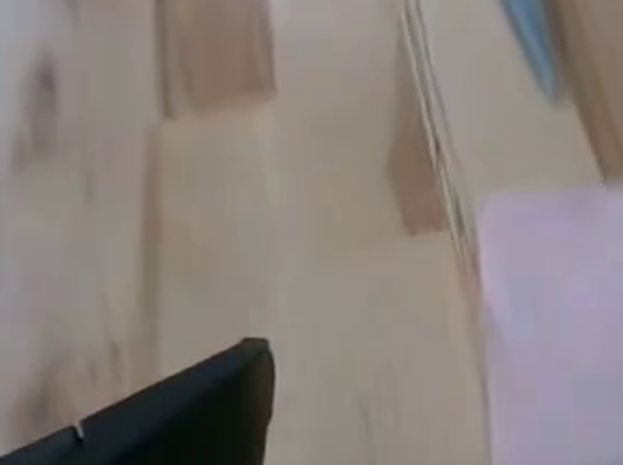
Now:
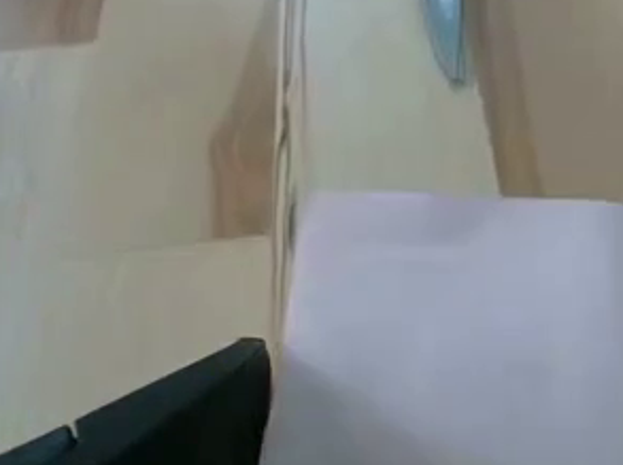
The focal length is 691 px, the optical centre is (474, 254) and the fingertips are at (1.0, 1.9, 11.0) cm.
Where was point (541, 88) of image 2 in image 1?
[618, 95]
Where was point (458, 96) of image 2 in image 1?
[558, 109]
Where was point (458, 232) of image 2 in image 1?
[585, 216]
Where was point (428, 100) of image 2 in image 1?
[536, 115]
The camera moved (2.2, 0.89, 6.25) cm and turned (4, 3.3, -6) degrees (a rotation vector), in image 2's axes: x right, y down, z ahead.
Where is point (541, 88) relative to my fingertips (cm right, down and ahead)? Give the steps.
Match in image 1: (618, 95)
Lens distortion: small
Without the rotation = (618, 95) rotated by (-4, -3.3, 6) degrees = (588, 160)
Disparity in y = 160 - 88 = 72 px
Pixels from centre = 160 - 254 = -94 px
Depth = (focal length · move down - pixels from centre · move ahead) / disparity = (691 · 0.89 - (-94) · 6.25) / 72 = (614.99 - (-587.5)) / 72 = 1202.49 / 72 = 16.7 cm
Right of the camera = (x - centre x) · depth / focal length = (541 - 474) · 16.7 / 691 = 1.6 cm
Down from the camera = (y - centre y) · depth / focal length = (88 - 254) · 16.7 / 691 = -4.0 cm
Offset = (right, down, depth) - fingertips = (1.6, -4.0, 16.7) - (1.0, 1.9, 11.0) = (0.6, -5.9, 5.7) cm
Between the fingers? no
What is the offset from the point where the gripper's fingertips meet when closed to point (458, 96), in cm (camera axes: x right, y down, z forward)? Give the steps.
Match in image 1: (558, 109)
Lens distortion: small
Without the rotation = (558, 109) rotated by (-4, -3.3, 6) degrees = (529, 167)
Disparity in x = 529 - 458 = 71 px
Pixels from centre = 529 - 474 = 55 px
Depth = (focal length · move right - pixels from centre · move ahead) / disparity = (691 · 2.2 - 55 · 6.25) / 71 = (1520.2 - 343.75) / 71 = 1176.45 / 71 = 16.6 cm
Right of the camera = (x - centre x) · depth / focal length = (458 - 474) · 16.6 / 691 = -0.4 cm
Down from the camera = (y - centre y) · depth / focal length = (96 - 254) · 16.6 / 691 = -3.8 cm
Offset = (right, down, depth) - fingertips = (-0.4, -3.8, 16.6) - (1.0, 1.9, 11.0) = (-1.4, -5.7, 5.6) cm
Between the fingers? no
